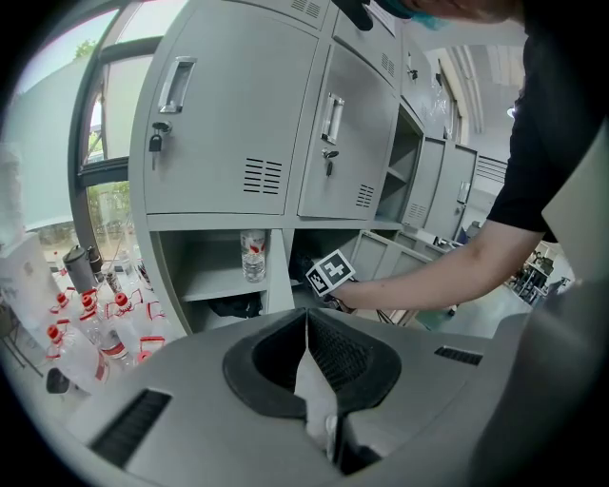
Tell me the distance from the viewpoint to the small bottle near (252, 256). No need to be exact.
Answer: 15 in
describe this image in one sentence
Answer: A fisheye wrist-camera view of a gripper in front of grey metal lockers, with a person in a black short-sleeved top reaching in from the right and red-capped plastic jugs by the window on the left.
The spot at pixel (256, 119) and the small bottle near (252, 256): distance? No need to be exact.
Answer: 13 in
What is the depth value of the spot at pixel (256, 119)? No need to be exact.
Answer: 8 in
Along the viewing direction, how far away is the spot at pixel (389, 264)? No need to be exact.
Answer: 16 in
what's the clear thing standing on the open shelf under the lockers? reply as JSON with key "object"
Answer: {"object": "plastic bottle"}
